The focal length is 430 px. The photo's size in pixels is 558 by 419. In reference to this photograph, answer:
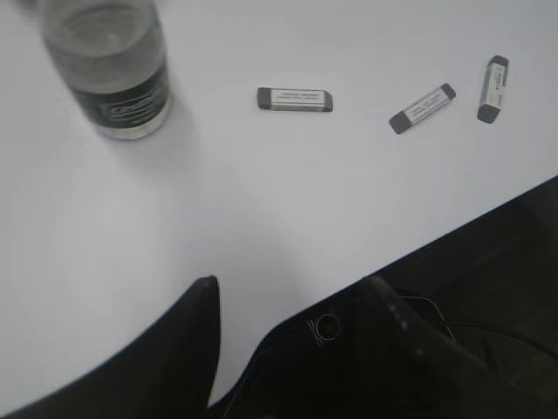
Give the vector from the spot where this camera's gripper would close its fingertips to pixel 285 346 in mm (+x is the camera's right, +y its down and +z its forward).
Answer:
(2, 74, 189)

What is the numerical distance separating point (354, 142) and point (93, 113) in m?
0.196

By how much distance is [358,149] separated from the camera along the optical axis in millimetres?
351

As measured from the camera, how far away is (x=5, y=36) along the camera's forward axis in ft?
1.070

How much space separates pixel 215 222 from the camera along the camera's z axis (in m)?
0.315

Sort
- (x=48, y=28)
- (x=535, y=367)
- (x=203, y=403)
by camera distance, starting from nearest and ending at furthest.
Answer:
(x=203, y=403) → (x=48, y=28) → (x=535, y=367)

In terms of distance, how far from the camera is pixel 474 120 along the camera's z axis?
37.8 centimetres

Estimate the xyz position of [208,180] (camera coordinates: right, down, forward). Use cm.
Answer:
(-5.3, -1.0, 32.3)

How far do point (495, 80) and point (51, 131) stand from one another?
0.365 m

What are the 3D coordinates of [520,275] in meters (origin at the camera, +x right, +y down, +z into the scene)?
(0.666, 0.225, 1.193)

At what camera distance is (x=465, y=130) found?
373 mm

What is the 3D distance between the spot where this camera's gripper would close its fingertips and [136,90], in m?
0.190

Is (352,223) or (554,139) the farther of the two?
(554,139)

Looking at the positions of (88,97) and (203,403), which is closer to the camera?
(203,403)

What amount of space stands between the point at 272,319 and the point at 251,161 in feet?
0.392

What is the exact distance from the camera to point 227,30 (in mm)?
360

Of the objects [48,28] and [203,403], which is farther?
[48,28]

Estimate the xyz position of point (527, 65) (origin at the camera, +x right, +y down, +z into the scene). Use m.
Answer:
(0.231, -0.119, 0.403)

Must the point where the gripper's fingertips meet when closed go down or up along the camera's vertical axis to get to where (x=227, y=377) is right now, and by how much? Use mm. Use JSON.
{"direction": "down", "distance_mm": 88}

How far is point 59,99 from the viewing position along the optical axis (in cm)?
32.0

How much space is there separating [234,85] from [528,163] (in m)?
0.261

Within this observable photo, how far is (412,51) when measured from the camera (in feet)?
1.265

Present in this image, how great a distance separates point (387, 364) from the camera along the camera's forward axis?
0.304 ft

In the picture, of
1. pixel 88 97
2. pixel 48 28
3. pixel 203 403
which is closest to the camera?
pixel 203 403

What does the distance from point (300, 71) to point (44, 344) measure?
27.3 centimetres

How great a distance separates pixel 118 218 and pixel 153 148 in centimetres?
5.8

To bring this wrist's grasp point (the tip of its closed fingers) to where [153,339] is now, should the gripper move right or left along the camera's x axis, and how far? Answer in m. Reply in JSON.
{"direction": "left", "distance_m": 0.027}
